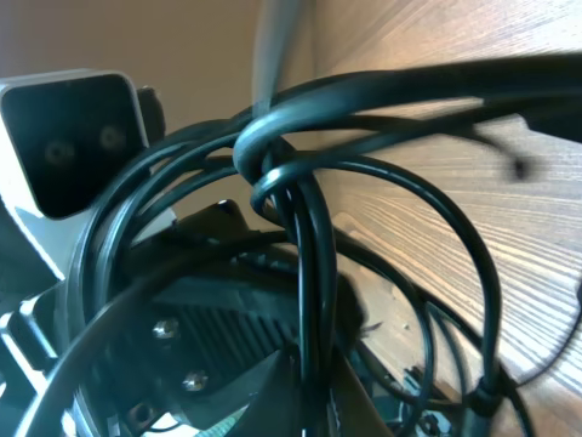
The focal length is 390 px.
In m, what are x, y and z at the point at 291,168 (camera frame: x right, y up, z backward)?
(0.000, 0.011, -0.088)

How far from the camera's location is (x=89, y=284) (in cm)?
12.4

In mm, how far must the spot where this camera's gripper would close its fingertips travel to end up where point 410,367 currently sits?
539

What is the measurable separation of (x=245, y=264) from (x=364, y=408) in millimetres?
65

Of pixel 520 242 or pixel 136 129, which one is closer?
pixel 136 129

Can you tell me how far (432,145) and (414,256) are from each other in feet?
0.51

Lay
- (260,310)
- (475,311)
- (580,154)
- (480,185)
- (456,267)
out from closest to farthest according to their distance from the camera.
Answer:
(260,310) < (580,154) < (480,185) < (475,311) < (456,267)

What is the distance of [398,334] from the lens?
59.5cm

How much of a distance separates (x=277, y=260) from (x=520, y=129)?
297 millimetres

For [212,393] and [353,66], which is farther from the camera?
[353,66]

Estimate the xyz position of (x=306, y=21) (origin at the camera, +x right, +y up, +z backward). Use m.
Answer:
(0.033, 0.415, -0.823)

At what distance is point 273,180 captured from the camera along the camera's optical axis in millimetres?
90

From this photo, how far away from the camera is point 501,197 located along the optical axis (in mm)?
354

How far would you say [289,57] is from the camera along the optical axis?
0.83m

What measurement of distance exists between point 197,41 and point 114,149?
2.398 ft

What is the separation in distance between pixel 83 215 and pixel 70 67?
2.513 feet

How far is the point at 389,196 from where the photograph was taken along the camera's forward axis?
57.3cm

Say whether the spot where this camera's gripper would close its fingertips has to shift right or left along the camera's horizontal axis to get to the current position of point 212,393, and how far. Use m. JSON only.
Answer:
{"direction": "left", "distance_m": 0.030}

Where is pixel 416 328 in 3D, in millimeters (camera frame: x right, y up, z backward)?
(175, -153, -536)

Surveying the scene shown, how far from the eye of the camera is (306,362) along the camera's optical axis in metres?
0.08

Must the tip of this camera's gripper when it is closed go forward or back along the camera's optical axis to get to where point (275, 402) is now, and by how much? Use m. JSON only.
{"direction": "back", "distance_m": 0.030}

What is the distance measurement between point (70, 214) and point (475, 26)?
37.9 cm

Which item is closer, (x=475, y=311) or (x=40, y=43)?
(x=475, y=311)

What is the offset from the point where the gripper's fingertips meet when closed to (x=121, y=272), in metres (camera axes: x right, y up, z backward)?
(-0.057, 0.018, -0.029)

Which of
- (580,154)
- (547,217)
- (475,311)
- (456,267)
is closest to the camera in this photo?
(580,154)

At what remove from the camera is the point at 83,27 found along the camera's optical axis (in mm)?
756

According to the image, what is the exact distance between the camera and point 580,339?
0.29 m
